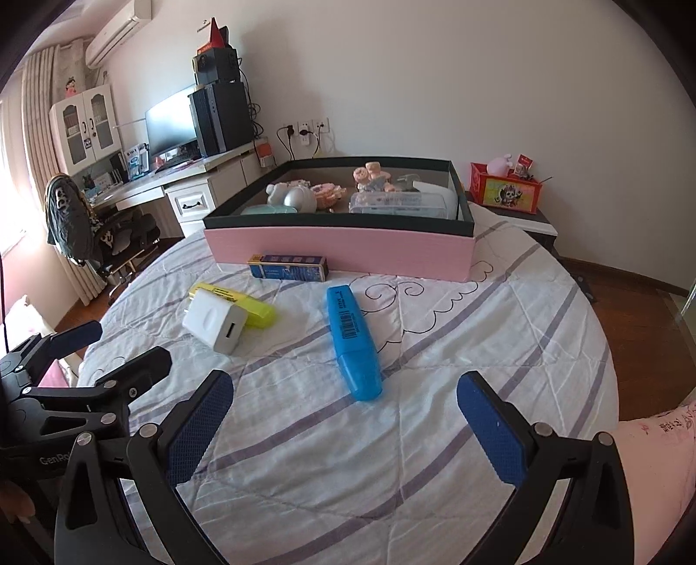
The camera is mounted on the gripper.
Operator: Would the spot at pixel (x=525, y=432) be farther from the viewpoint than the spot at pixel (x=365, y=187)? True or false?
Robot: false
Operator: Would the spot at pixel (x=266, y=268) be farther from the viewpoint than the spot at pixel (x=195, y=175)? True or false?
Robot: false
Operator: Would the spot at pixel (x=453, y=441) be farther from the viewpoint than the spot at pixel (x=159, y=264)? True or false?
Robot: false
Operator: For the log: distance between the spot at pixel (x=525, y=432) and the spot at pixel (x=453, y=441) in mm? Number only.
Robot: 74
Operator: What distance separates the spot at pixel (x=370, y=127) from the camera in mm? Number only.
Robot: 1153
Operator: What's the straight distance from the spot at pixel (x=266, y=268) over to the spot at pixel (x=370, y=127) in mm? Number only.
Robot: 1242
